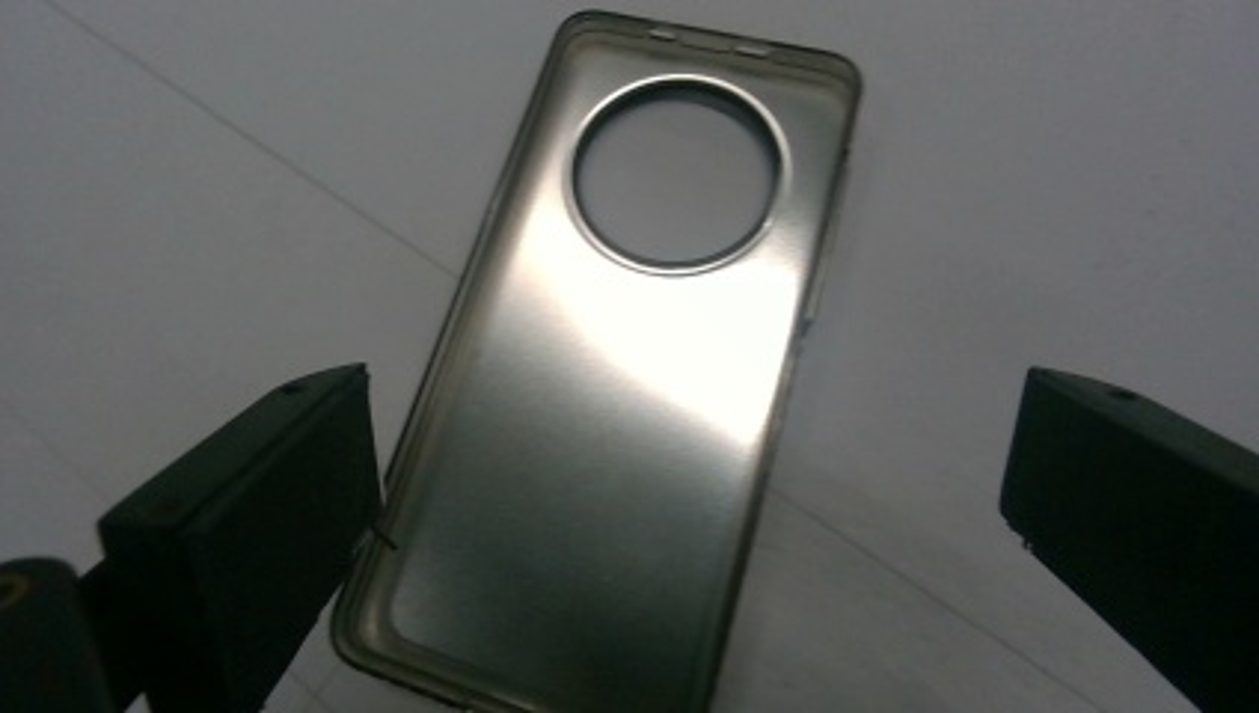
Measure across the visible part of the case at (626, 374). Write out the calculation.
True span ≈ 8.3 cm
Endpoints: (442, 326), (778, 415)
Span in pixels = sqrt((778 - 442)^2 + (415 - 326)^2) = 348 px
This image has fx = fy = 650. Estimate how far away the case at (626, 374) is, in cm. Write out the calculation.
Distance from the camera = focal length * true span / span in pixels = 650 * 8.3 / 348 = 15.5 cm
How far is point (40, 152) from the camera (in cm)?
18.7
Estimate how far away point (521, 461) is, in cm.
15.0
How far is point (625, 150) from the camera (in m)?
0.17
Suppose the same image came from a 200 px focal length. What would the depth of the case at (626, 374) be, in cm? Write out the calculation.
Distance from the camera = focal length * true span / span in pixels = 200 * 8.3 / 348 = 4.8 cm
